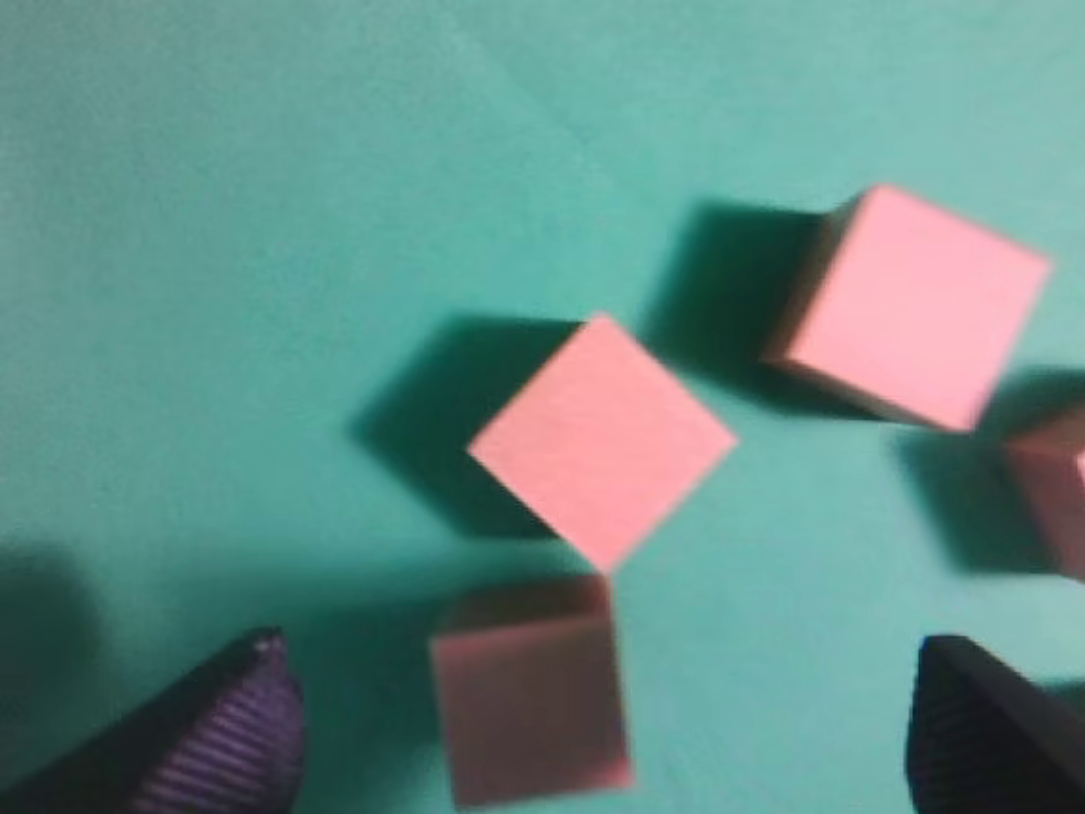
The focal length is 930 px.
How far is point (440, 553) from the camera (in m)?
0.174
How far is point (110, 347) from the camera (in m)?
0.170
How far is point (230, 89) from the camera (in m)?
0.169
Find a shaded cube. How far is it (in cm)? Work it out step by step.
Pixel: (533, 714)
Opposite edges: (514, 587), (545, 796)
Span in the image = √((545 - 514)² + (796 - 587)²) = 211 px
True span ≈ 3.6 cm
Depth = focal length · true span / span in the image = 930 · 3.6 / 211 = 15.9 cm
